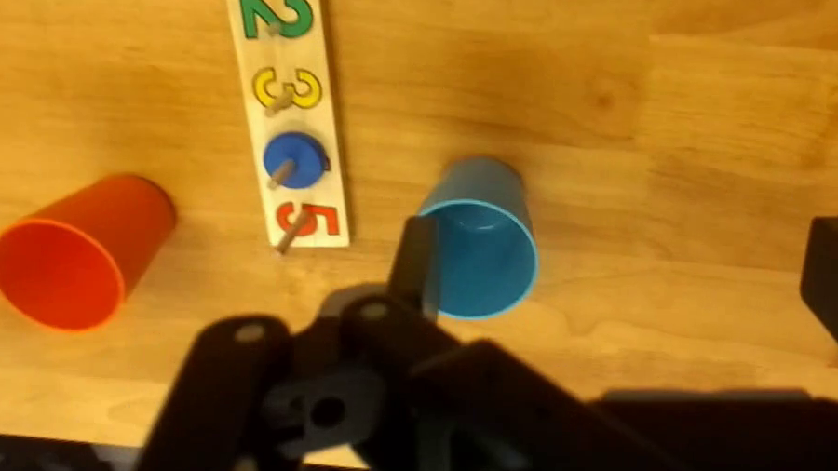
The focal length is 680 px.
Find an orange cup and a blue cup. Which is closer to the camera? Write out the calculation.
Orange cup: at (70, 256), depth ~ 43.9 cm
Blue cup: at (471, 183), depth ~ 38.7 cm
Compare the depths: 38.7 < 43.9
Closer: blue cup
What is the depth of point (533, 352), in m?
0.495
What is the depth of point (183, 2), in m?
0.402
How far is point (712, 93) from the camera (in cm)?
40.7
